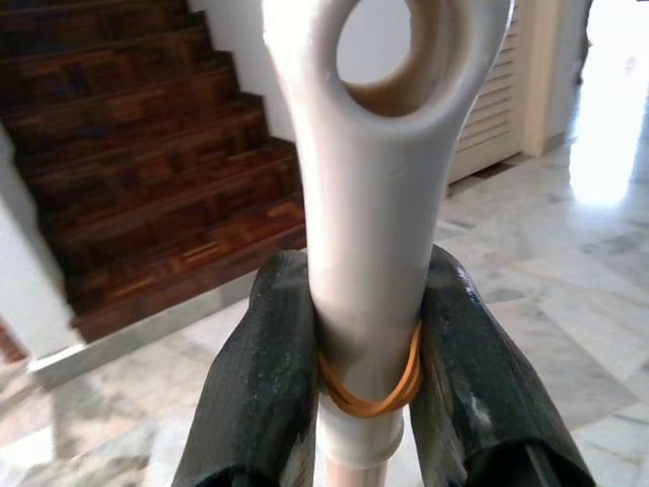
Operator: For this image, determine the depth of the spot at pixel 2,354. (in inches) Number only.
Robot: 49.6
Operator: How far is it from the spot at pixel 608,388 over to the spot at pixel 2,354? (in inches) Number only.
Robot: 65.0
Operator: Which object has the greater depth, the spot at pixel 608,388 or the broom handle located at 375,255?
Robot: spot at pixel 608,388
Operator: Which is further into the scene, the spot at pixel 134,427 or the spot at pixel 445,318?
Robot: spot at pixel 134,427
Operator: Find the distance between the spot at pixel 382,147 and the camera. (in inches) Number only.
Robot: 2.2
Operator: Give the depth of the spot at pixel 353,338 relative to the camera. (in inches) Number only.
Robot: 2.8
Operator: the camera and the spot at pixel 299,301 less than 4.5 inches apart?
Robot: yes
